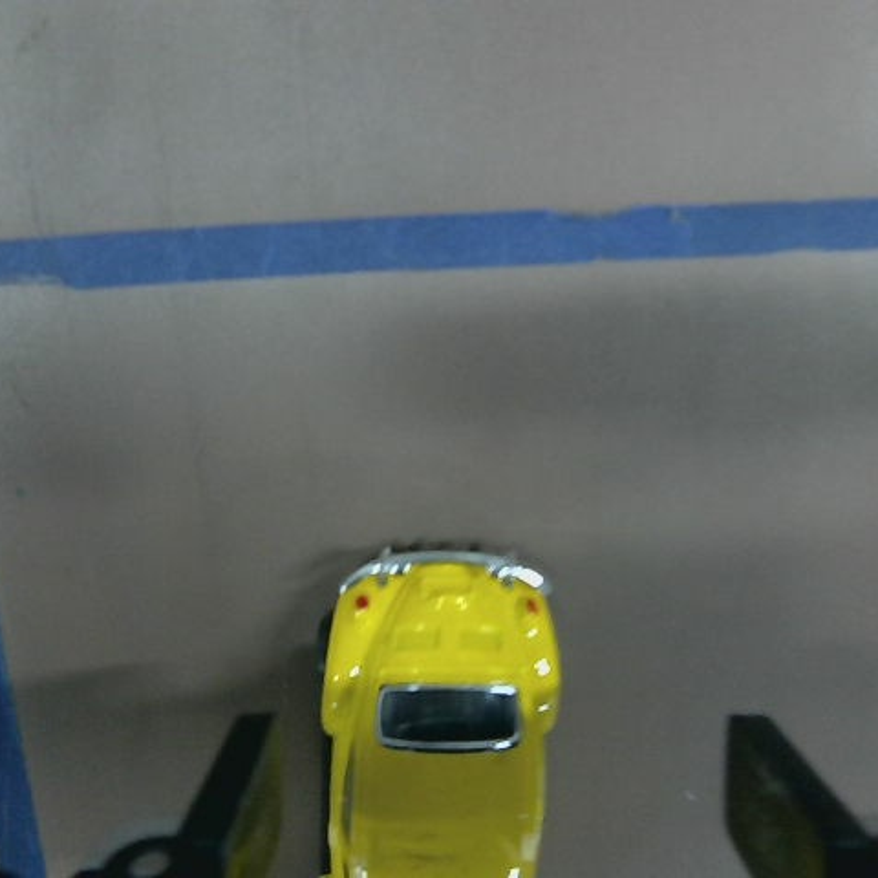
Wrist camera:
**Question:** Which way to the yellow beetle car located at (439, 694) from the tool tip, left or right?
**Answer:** left

